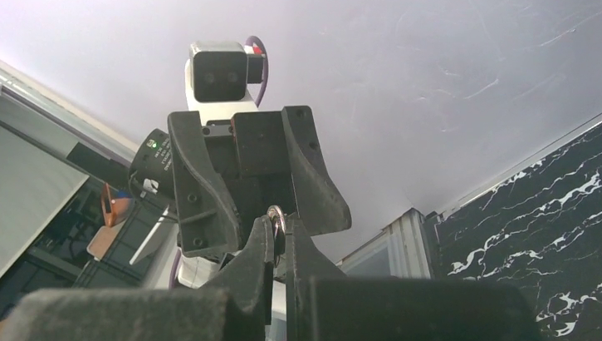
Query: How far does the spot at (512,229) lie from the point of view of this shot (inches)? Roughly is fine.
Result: 24
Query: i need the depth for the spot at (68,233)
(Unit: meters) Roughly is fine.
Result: 2.75
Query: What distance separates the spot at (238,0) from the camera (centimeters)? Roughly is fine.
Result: 58
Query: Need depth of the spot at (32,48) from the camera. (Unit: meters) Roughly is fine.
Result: 0.66
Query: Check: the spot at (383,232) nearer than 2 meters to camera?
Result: Yes
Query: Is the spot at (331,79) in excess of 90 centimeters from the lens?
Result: No
